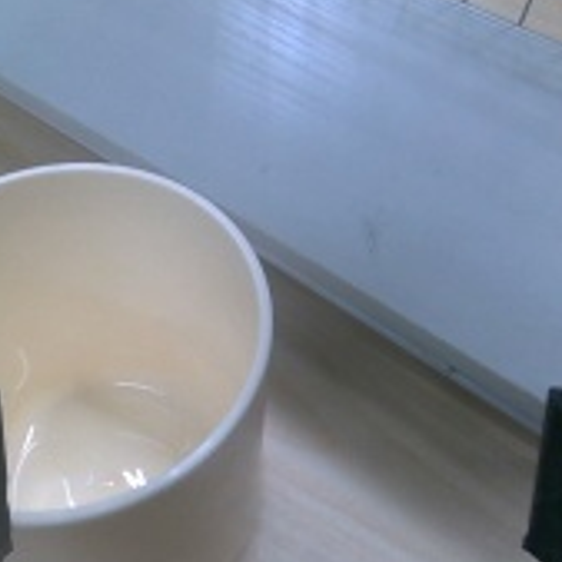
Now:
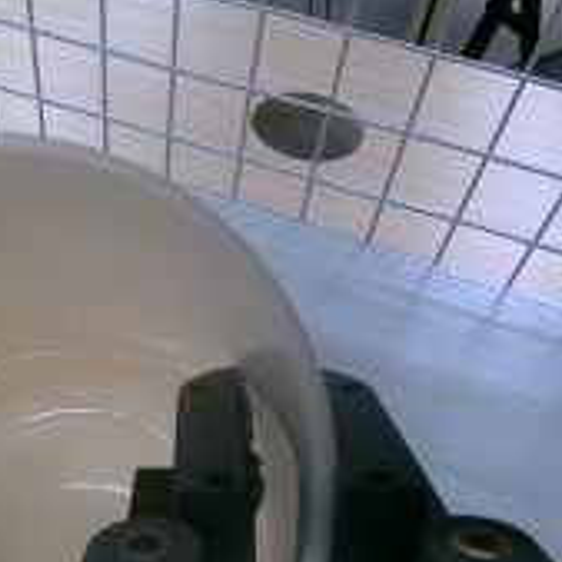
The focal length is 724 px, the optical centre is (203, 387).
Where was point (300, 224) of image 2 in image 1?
[519, 26]
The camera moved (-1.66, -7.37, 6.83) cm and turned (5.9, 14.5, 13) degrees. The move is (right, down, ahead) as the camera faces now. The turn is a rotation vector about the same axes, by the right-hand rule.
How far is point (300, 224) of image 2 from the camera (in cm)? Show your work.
Same point in image 1: (519, 26)
Lens distortion: small
Corrected for the turn = (519, 26) rotated by (-5.9, -14.5, -13) degrees = (241, 97)
Parallax in y = 97 - 224 = -127 px
Pixels from centre = 97 - 387 = -290 px
Depth = (focal length · move down - pixels from centre · move ahead) / parallax = (724 · (-7.37) - (-290) · 6.83) / (-127) = (-5335.88 - (-1980.7)) / (-127) = -3355.18 / (-127) = 26.4 cm
